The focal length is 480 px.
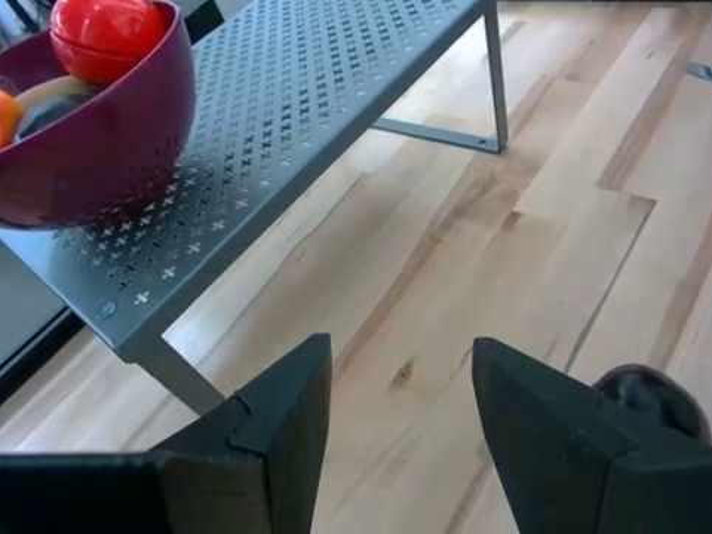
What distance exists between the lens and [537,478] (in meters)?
0.075

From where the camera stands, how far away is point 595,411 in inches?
2.73

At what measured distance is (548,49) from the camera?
487mm

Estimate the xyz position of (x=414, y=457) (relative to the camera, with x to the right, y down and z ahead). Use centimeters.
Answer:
(3.3, 10.6, 26.5)

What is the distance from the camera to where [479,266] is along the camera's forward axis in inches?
13.26

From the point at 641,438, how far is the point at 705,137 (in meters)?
0.386

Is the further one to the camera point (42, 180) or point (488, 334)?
point (488, 334)

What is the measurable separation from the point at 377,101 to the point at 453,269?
134 mm

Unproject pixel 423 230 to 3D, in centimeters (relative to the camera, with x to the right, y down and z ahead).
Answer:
(5.2, -2.8, 37.4)

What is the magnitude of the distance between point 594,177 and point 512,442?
0.329 meters

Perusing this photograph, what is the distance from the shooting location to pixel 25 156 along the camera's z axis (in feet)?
0.578

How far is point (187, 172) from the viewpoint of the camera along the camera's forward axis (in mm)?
264

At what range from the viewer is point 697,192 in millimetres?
324

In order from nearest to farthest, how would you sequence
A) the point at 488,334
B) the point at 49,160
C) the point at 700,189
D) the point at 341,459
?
the point at 49,160, the point at 341,459, the point at 488,334, the point at 700,189

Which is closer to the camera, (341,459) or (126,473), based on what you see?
(126,473)

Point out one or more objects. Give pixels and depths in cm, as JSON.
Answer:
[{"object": "red ball", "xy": [106, 33], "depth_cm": 22.8}]

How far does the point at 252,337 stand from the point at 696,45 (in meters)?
0.460

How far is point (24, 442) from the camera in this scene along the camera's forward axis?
1.154 feet
